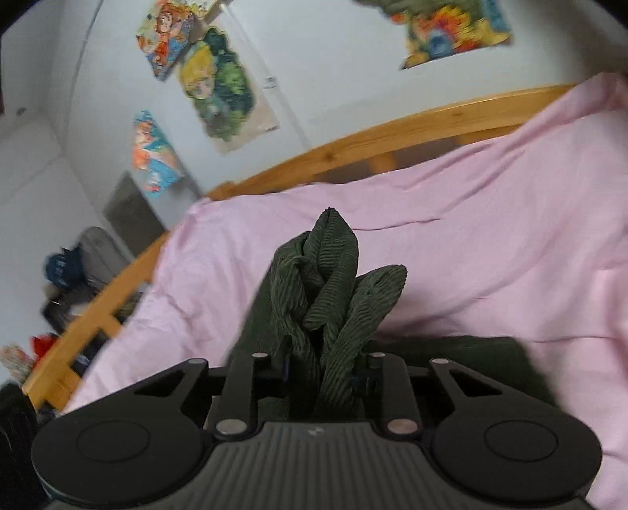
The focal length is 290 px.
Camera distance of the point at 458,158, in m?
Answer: Around 0.453 m
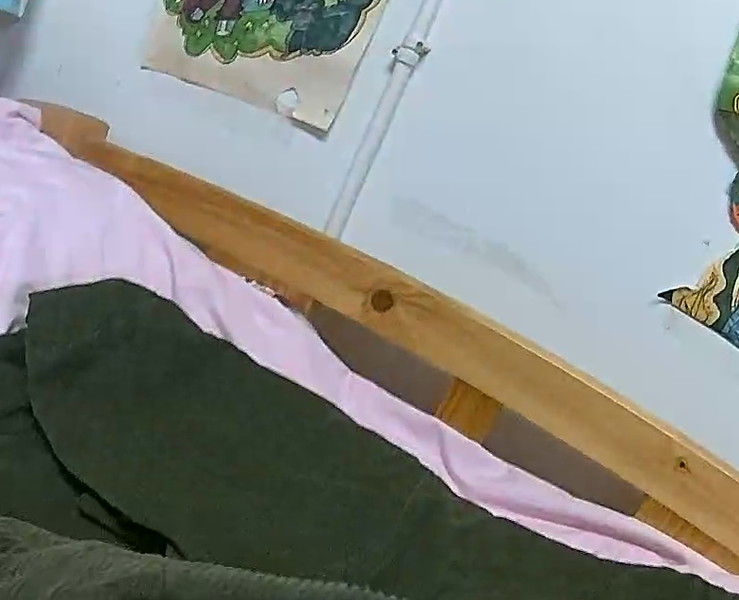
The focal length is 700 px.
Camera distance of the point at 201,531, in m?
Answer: Around 0.391 m
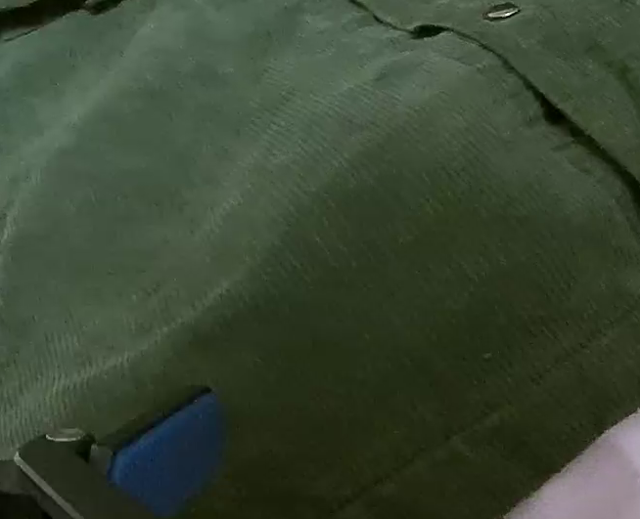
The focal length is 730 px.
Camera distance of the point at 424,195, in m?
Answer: Around 0.215 m
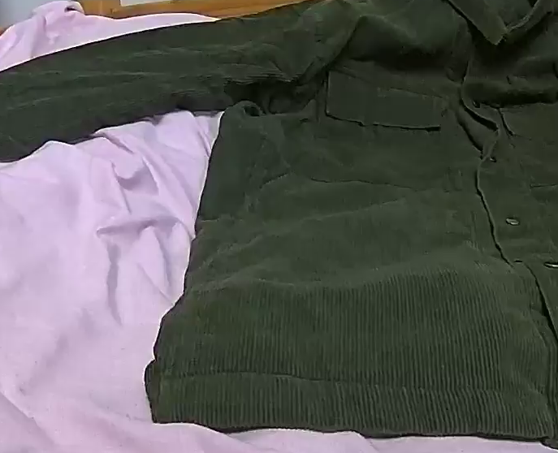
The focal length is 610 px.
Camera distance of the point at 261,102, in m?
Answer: Around 0.602 m
